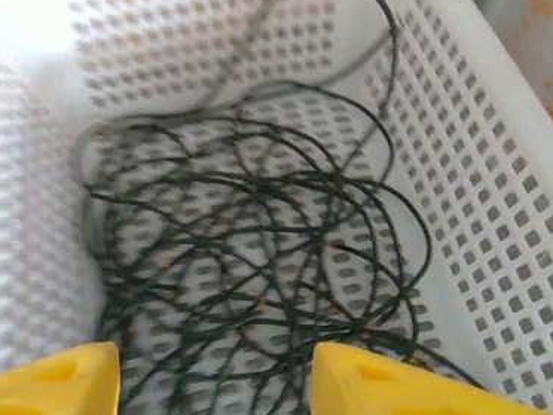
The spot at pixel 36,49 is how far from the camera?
31.2 cm, roughly.
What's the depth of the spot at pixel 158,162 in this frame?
That's 36.3 cm.
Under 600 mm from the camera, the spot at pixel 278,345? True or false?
True
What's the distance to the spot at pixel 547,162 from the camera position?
I'd estimate 27.1 cm.
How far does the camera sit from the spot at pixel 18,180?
I'd say 27.0 cm.
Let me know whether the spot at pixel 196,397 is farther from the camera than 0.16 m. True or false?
True
